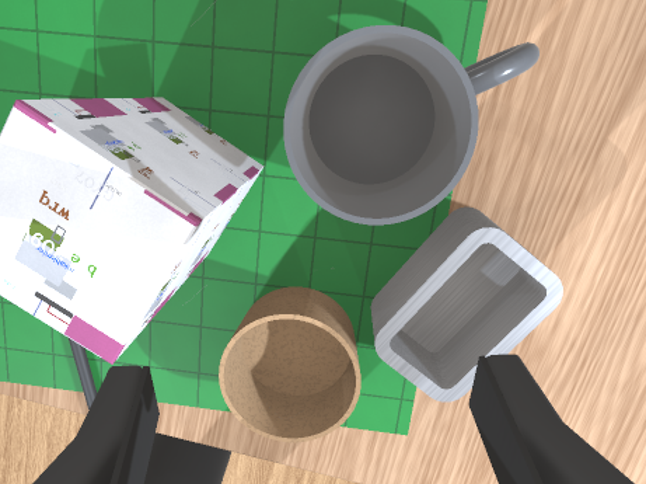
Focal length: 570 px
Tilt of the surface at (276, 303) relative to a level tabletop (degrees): 87°
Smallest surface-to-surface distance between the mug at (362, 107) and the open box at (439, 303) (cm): 3.0 centimetres
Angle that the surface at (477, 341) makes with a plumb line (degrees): 0°
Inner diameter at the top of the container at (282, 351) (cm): 7.1 centimetres
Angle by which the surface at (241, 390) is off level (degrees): 87°
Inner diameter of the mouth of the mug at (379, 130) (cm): 7.2 centimetres
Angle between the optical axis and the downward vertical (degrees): 14°
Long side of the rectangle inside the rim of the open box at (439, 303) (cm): 7.2 centimetres
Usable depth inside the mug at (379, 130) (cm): 8.0 centimetres
